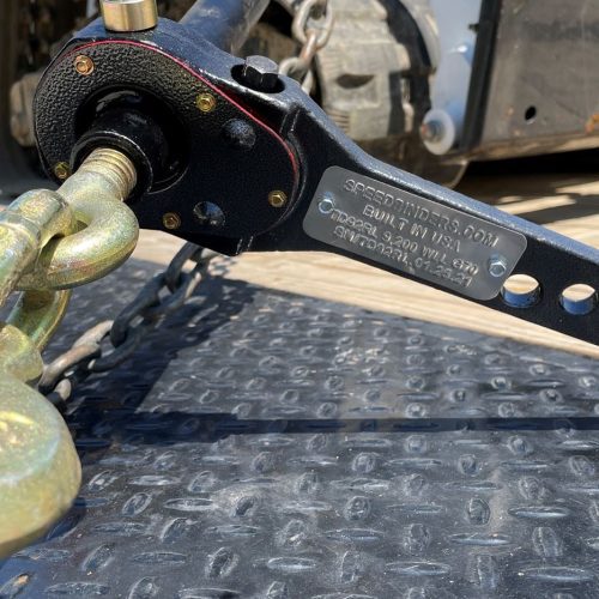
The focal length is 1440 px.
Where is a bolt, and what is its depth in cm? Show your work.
Pixel: (260, 73)
Endpoints: (243, 64), (277, 83)
Size in the image = sqrt((277 - 243)^2 + (83 - 64)^2) = 39 px
Actual size ≈ 1.3 cm
Distance = focal length * actual size / size in the image = 1440 * 1.3 / 39 = 48.0 cm
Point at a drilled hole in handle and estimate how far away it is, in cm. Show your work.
Pixel: (521, 291)
Endpoints: (501, 291), (539, 290)
Size in the image = sqrt((539 - 501)^2 + (291 - 290)^2) = 38 px
Actual size ≈ 1.4 cm
Distance = focal length * actual size / size in the image = 1440 * 1.4 / 38 = 53.1 cm
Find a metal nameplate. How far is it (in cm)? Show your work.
Pixel: (413, 234)
Endpoints: (313, 200), (512, 270)
Size in the image = sqrt((512 - 313)^2 + (270 - 200)^2) = 211 px
Actual size ≈ 7.4 cm
Distance = focal length * actual size / size in the image = 1440 * 7.4 / 211 = 50.5 cm
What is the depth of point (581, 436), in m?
0.556
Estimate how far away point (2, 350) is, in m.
0.369
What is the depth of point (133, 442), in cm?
56.3
